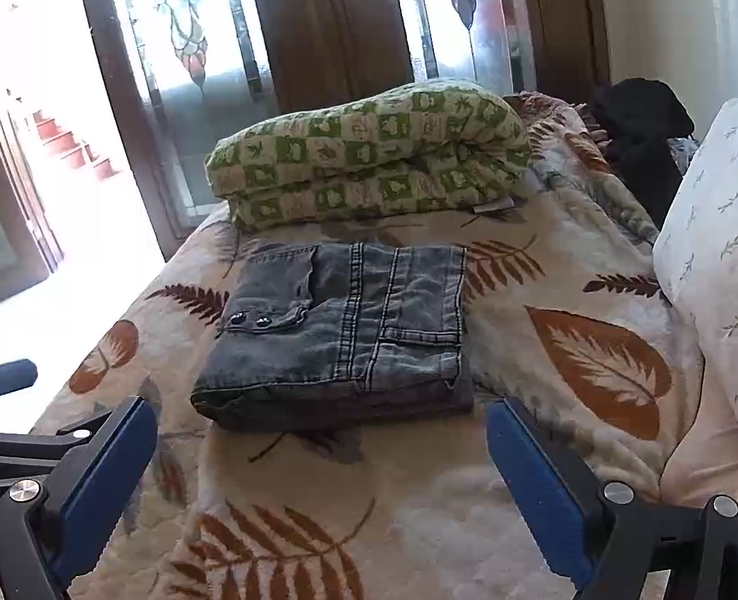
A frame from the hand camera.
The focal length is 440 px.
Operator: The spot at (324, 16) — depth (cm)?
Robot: The camera is 102 cm from the spot at (324, 16).
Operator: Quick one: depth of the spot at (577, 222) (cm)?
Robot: The spot at (577, 222) sits about 51 cm away.
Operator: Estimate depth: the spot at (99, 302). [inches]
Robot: The depth is 57 in.
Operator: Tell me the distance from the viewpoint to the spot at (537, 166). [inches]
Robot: 25 in from the camera.
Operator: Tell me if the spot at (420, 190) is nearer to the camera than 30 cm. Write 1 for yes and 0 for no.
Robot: 0
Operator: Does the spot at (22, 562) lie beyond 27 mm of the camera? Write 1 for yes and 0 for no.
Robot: 1
